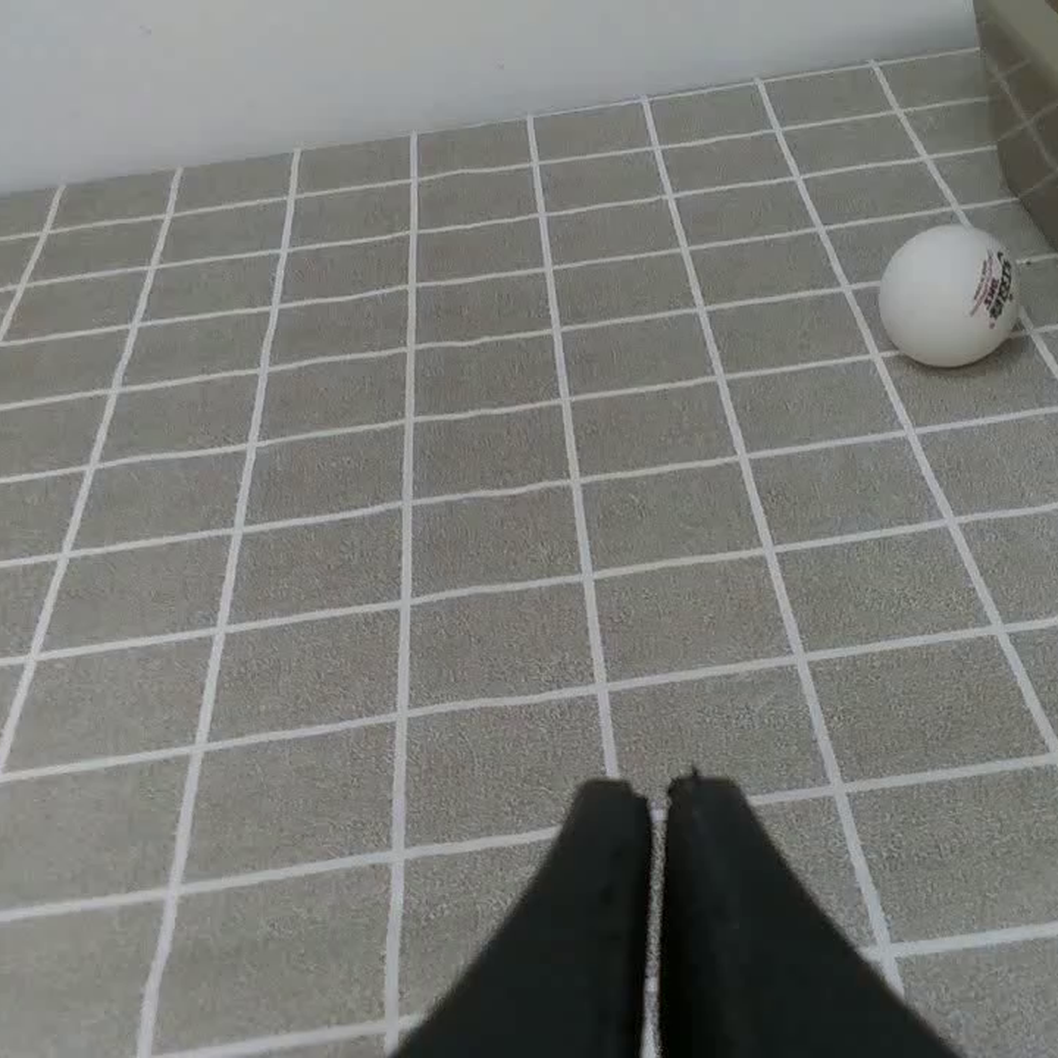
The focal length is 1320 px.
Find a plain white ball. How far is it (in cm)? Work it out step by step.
Pixel: (951, 288)
Endpoints: (948, 225), (948, 366)
Span in the image = 366 - 225 = 141 px
Real span ≈ 4.0 cm
Depth = focal length × real span / span in the image = 1320 × 4.0 / 141 = 37.4 cm
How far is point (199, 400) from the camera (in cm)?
41.8
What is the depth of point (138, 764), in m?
0.31
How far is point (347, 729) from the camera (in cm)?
30.9
